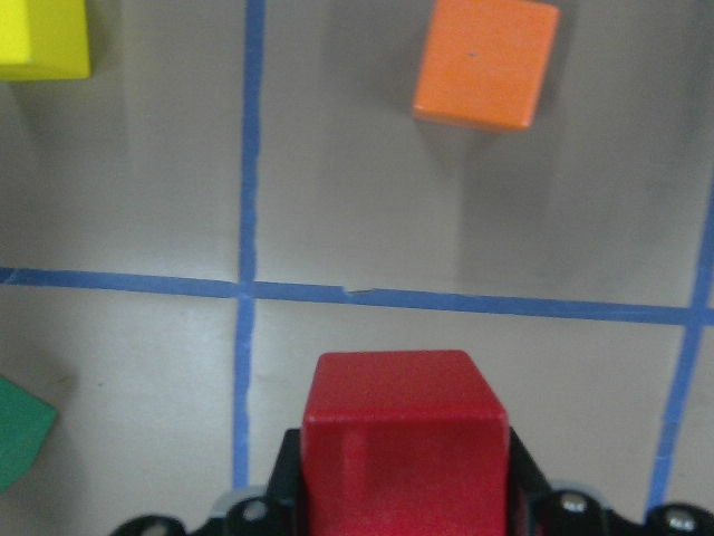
Tell me the distance from the viewpoint to pixel (476, 42). (Unit: inches) No need to be exact. Digits only.
8
Compared with pixel (105, 259), is the red block located at (402, 441) closer to the camera? (Y/N)
Y
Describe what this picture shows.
A gripper holds a red block above a pale surface marked with a grid of blue tape, with yellow, orange and green blocks lying around it.
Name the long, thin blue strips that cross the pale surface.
Blue tape
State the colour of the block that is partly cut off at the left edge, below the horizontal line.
Green
Depth to pixel (615, 21), please. (Unit: inches) No need to be exact. Digits only.
10
